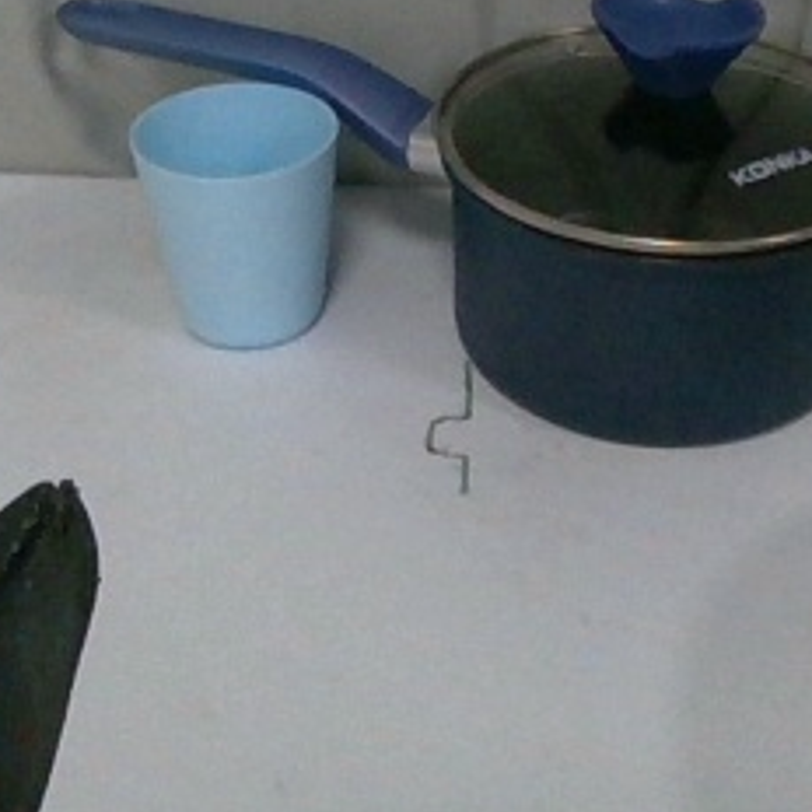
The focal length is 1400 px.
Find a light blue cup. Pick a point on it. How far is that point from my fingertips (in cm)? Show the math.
Where the fingertips would meet: at (629, 497), depth ≈ 10.2 cm
Light blue cup: at (194, 148), depth ≈ 54.8 cm
Forward = object depth - fingertip depth = 54.8 - 10.2 = 44.6 cm
Right of the fingertips ≈ -13.1 cm
Down from the fingertips ≈ -4.2 cm
Distance = √(forward² + right² + down²) = √(44.6² + (-13.1)² + (-4.2)²) = 46.7 cm
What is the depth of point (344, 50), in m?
0.559
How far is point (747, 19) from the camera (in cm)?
48.7
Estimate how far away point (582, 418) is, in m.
0.502
